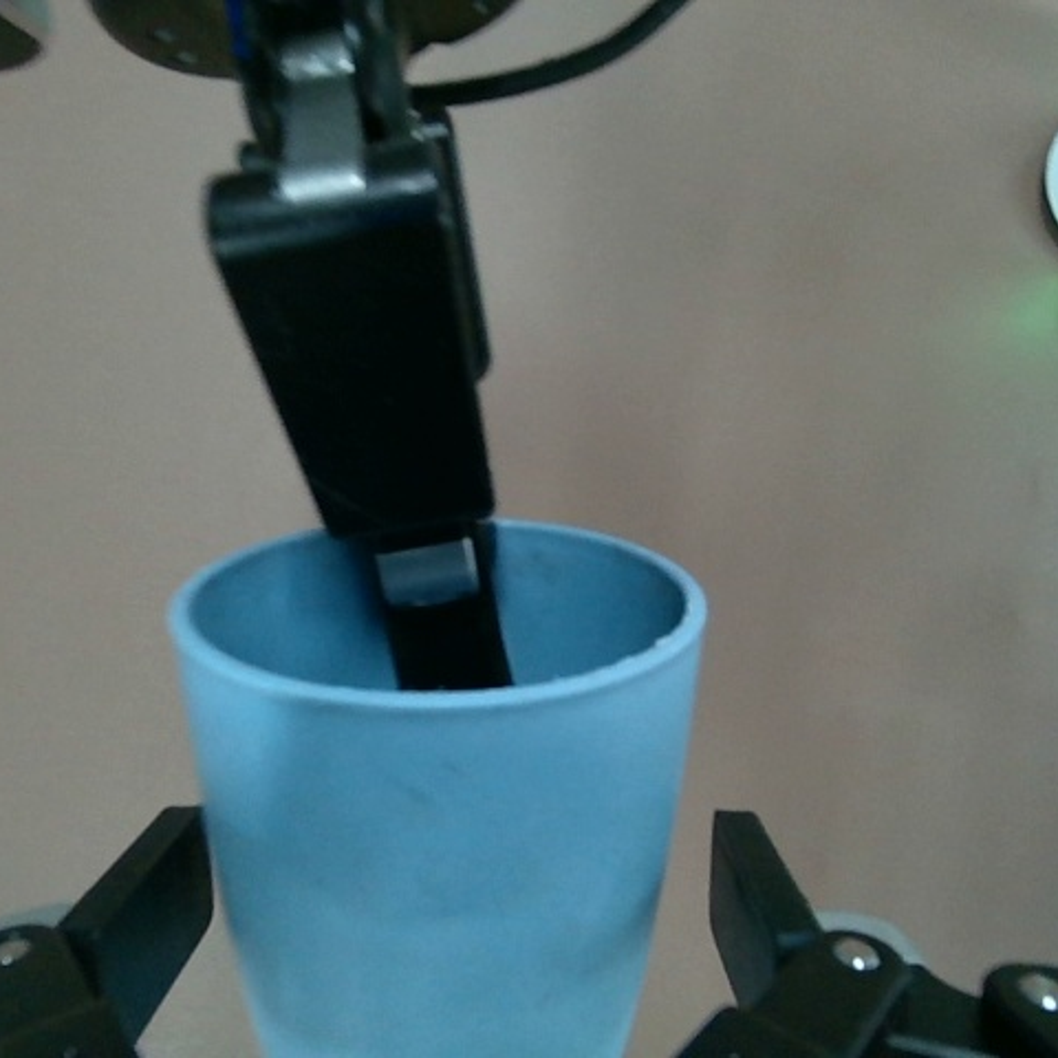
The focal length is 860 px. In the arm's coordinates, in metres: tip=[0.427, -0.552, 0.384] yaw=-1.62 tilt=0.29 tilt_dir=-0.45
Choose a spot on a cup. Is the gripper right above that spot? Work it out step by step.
Cup: pixel (444, 838)
Spot straight below the gripper: (460, 861)
Error right in the picture: about -0.005 m
Error up in the picture: about 0.012 m
Picture right, in the arm's axes = (cos(yaw), sin(yaw)) = (cos(-1.62), sin(-1.62)) = (-0.049, -0.999)
Picture up, in the arm's axes = (-sin(yaw), cos(yaw)) = (0.999, -0.049)
Move = error right * picture right + error up * picture up = -0.005 * (-0.049, -0.999) + 0.012 * (0.999, -0.049) = (0.012, 0.004) m
Goal = tip + move = (0.427, -0.552) + (0.012, 0.004) = (0.439, -0.548) m
Distance to move = sqrt(0.012^2 + 0.004^2) = 0.013 m
Lined up (within 0.02 m)? 0.013 < 0.02, so yes
